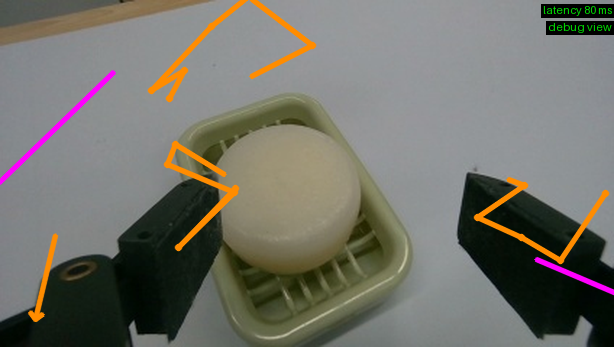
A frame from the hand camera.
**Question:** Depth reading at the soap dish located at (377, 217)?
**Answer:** 15 cm

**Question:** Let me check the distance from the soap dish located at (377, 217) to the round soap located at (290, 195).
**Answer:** 4 cm

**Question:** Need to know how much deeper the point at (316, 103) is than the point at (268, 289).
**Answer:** 4 cm

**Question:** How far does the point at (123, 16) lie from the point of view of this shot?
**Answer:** 29 cm

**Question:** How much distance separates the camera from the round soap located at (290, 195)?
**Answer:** 13 cm

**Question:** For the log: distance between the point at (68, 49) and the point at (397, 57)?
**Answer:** 27 cm

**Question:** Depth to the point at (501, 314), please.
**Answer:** 15 cm

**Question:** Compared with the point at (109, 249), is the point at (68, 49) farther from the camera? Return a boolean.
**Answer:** true

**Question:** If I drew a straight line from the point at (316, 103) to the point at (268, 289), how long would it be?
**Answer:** 10 cm

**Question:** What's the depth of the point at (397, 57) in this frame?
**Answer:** 25 cm

